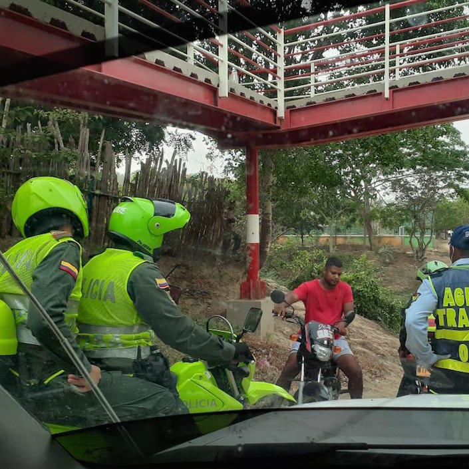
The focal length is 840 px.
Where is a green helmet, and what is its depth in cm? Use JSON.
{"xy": [146, 221], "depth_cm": 353.5}
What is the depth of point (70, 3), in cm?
326.3
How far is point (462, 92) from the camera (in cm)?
361.5
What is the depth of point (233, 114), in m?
4.608
